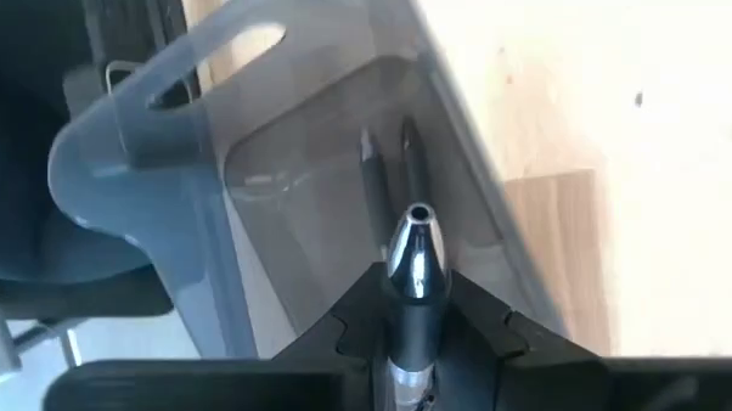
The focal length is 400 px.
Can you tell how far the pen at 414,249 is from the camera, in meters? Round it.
That's 0.07 m.
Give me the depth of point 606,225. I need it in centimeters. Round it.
Somewhere near 16 cm.
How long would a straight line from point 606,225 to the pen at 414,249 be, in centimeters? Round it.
roughly 13 cm
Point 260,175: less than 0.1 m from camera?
no
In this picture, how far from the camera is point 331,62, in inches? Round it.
Roughly 7 in from the viewpoint.
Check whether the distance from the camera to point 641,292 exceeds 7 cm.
yes
